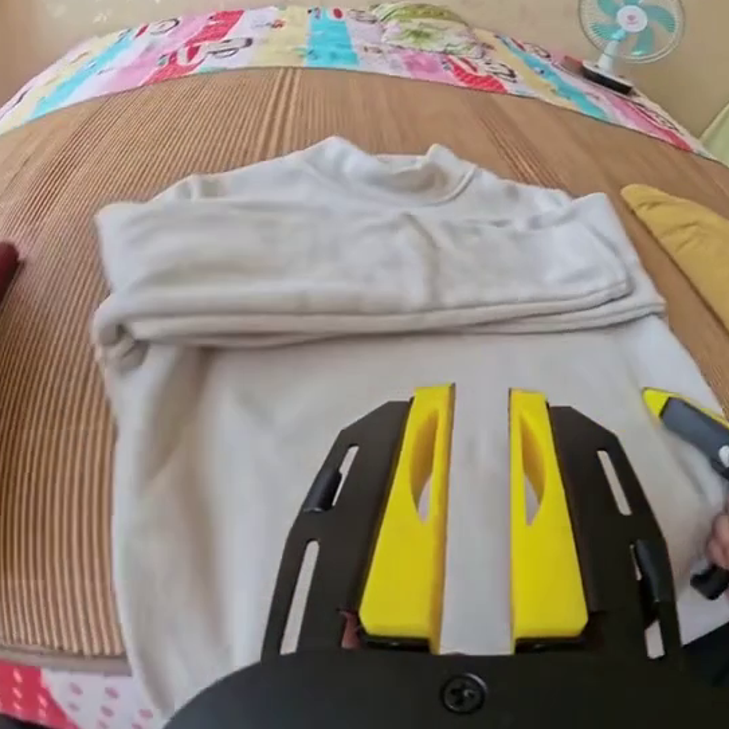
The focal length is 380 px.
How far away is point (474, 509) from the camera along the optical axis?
0.775 ft

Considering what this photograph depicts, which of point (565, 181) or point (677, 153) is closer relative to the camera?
point (565, 181)

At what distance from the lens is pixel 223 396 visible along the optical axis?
276 mm

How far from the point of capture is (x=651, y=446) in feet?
0.847

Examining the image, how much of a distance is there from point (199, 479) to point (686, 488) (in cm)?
38.6

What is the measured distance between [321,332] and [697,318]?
1.710ft

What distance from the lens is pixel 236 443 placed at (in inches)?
10.13

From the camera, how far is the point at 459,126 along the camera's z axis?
62.4 cm

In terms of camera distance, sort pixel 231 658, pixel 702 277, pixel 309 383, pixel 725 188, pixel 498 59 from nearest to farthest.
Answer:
pixel 231 658 < pixel 309 383 < pixel 702 277 < pixel 725 188 < pixel 498 59

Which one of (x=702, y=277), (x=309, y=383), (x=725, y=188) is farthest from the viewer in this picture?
(x=725, y=188)

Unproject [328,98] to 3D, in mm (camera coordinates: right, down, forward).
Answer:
(-99, -495, 636)

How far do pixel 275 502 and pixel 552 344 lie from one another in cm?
26.8

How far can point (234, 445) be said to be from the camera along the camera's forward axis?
0.257 meters

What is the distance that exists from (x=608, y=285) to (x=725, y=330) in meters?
0.299

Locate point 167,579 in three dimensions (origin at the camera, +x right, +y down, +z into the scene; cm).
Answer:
(-13.0, 12.4, 20.2)

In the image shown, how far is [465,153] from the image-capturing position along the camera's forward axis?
559 millimetres

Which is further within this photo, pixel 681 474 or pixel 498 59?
pixel 498 59

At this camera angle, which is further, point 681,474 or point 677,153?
point 677,153

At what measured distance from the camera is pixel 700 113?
1462 mm

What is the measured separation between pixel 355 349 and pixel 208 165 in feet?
1.240

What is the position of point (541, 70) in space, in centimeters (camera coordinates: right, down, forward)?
(55.2, -110.6, 105.8)

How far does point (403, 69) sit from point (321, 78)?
25.4cm

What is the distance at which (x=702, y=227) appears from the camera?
1.566 feet
